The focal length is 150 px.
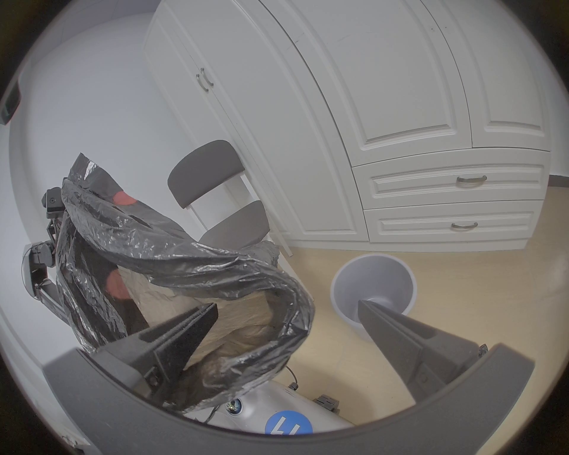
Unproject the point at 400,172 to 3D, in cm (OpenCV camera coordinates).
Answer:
(37.4, -17.7, 40.0)

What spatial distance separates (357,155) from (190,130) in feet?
2.986

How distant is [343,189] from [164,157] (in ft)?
3.389

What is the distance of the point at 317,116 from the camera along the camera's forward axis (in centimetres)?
41.8

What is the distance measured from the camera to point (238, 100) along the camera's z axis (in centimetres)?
48.9

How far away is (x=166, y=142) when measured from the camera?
0.729 m

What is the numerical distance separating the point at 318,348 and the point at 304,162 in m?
0.715

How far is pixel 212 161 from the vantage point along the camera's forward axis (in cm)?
64.8

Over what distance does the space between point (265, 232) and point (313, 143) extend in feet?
1.149

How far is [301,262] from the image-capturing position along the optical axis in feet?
2.924

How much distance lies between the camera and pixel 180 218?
88.5cm

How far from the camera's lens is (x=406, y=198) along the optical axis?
0.442 metres

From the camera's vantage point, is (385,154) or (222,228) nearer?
(385,154)

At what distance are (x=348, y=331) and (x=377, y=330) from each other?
56.2cm

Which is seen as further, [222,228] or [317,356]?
[222,228]

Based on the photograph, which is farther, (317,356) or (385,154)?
(317,356)

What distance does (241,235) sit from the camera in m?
0.500

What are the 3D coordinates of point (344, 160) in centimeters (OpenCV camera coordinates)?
(20.7, -23.1, 48.0)

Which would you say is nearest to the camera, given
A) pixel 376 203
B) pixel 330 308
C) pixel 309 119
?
pixel 309 119

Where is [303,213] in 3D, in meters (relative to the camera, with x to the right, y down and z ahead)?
(0.097, -0.071, 0.761)

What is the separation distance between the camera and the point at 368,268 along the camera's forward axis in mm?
447

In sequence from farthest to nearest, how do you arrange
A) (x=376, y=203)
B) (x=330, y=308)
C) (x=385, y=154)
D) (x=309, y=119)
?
1. (x=330, y=308)
2. (x=376, y=203)
3. (x=309, y=119)
4. (x=385, y=154)

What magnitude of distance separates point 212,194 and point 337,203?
784 mm
